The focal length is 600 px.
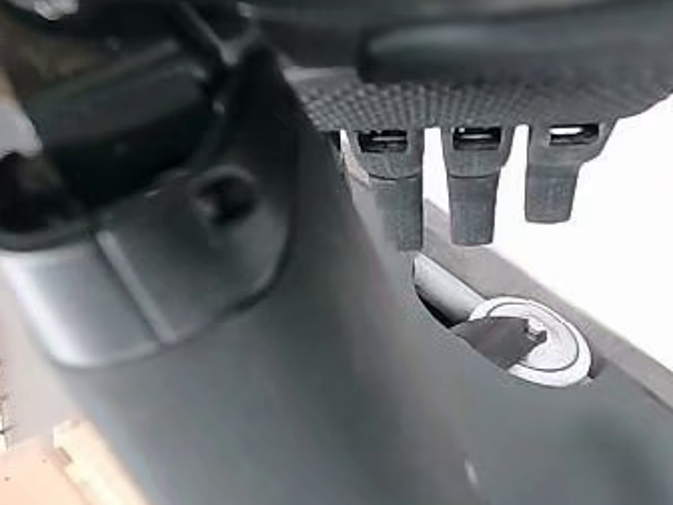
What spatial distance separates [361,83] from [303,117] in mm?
16

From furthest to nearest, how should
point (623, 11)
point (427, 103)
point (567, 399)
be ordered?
point (567, 399), point (427, 103), point (623, 11)

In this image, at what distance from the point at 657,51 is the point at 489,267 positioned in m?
0.642

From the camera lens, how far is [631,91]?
7.3 centimetres

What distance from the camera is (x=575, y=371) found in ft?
1.942

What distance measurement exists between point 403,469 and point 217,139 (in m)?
0.040

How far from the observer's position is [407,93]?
3.09 inches

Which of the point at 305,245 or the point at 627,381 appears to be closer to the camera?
the point at 305,245

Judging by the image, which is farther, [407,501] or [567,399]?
[567,399]

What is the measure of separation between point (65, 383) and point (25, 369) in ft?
2.114

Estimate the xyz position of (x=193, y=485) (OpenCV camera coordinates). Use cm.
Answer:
(-1.4, 2.3, 5.9)

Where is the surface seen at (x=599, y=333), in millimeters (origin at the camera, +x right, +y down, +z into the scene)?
(285, 87, 621)

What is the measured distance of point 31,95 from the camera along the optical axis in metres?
0.056

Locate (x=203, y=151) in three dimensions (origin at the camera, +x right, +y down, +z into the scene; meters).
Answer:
(-0.012, -0.009, 0.056)

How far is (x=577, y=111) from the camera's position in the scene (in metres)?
0.082

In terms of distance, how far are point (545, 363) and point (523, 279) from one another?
0.110 m

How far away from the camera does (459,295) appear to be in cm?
65.3

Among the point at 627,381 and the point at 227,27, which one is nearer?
the point at 227,27

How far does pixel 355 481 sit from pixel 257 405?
1.4 centimetres

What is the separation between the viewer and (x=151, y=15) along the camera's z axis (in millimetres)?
57

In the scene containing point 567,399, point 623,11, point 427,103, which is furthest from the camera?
point 567,399

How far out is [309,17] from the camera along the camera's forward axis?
5.9 cm

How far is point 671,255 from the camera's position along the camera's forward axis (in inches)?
22.02
